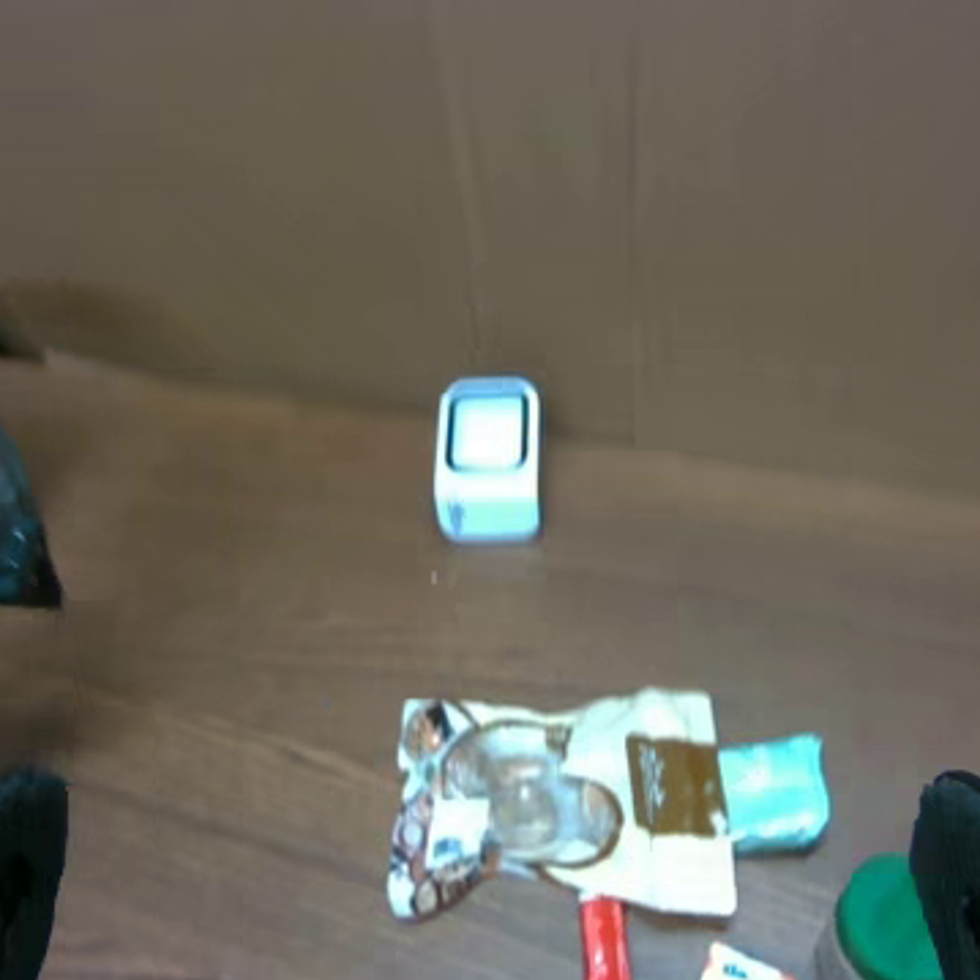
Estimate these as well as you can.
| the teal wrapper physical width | 2.5 inches. |
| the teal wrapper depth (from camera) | 23.0 inches. |
